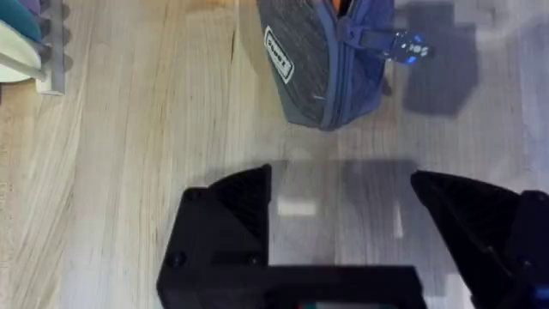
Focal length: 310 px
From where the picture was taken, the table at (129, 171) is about 27 centimetres away.
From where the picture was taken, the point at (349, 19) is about 17 centimetres away.
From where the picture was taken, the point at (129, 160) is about 27 centimetres away.
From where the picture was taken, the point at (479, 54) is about 25 centimetres away.
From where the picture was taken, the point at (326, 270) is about 10 centimetres away.
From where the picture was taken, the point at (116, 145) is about 27 centimetres away.
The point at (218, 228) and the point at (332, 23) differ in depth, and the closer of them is the point at (218, 228).
